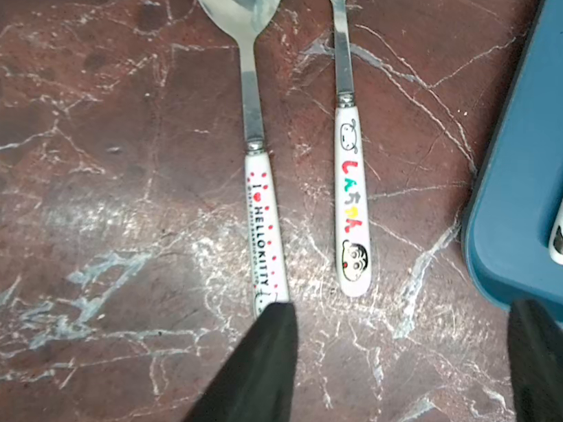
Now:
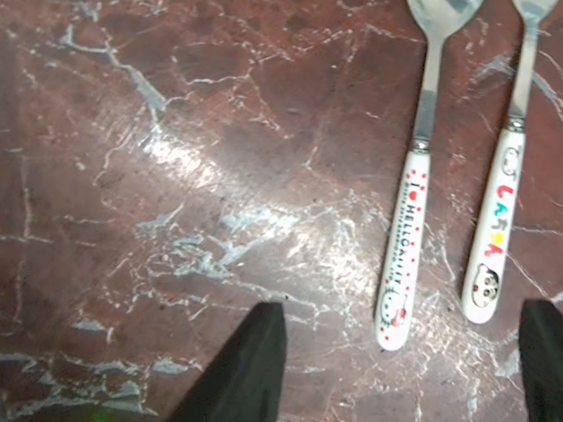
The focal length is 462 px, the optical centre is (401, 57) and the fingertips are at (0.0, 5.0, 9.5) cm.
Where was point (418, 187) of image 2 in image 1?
[260, 188]
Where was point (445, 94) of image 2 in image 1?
[270, 90]
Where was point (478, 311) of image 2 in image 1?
[353, 284]
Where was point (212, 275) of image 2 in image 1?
[73, 336]
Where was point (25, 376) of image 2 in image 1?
out of view
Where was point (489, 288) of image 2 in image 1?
[357, 260]
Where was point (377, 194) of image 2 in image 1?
[228, 206]
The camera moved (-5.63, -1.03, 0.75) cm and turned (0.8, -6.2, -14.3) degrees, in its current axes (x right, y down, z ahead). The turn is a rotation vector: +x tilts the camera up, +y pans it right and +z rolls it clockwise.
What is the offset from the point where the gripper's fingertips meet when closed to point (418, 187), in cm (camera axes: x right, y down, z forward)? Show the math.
In image 1: (260, 188)
Lens distortion: small
Without the rotation = (260, 188) rotated by (-0.8, 6.2, 14.3) degrees = (285, 159)
Parallax in x = 285 - 418 = -133 px
Pixels from centre = 285 - 401 = -116 px
Depth = (focal length * move right - pixels from centre * move ahead) / parallax = (462 * (-5.63) - (-116) * 0.75) / (-133) = (-2601.06 - (-87)) / (-133) = -2514.06 / (-133) = 18.9 cm
Right of the camera: about 0.7 cm
Down from the camera: about 5.0 cm
From the fingertips = (right, down, depth) - fingertips = (0.7, 5.0, 18.9) - (0.0, 5.0, 9.5) = (0.7, 0.0, 9.4) cm
Between the fingers? no
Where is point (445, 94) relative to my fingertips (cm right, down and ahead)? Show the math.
In image 1: (270, 90)
Lens distortion: small
Without the rotation = (270, 90) rotated by (-0.8, 6.2, 14.3) degrees = (317, 69)
Parallax in x = 317 - 445 = -128 px
Pixels from centre = 317 - 401 = -84 px
Depth = (focal length * move right - pixels from centre * move ahead) / parallax = (462 * (-5.63) - (-84) * 0.75) / (-128) = (-2601.06 - (-63)) / (-128) = -2538.06 / (-128) = 19.8 cm
Right of the camera = (x - centre x) * depth / focal length = (445 - 401) * 19.8 / 462 = 1.9 cm
Down from the camera = (y - centre y) * depth / focal length = (94 - 57) * 19.8 / 462 = 1.6 cm
From the fingertips = (right, down, depth) - fingertips = (1.9, 1.6, 19.8) - (0.0, 5.0, 9.5) = (1.9, -3.4, 10.3) cm
Between the fingers? no
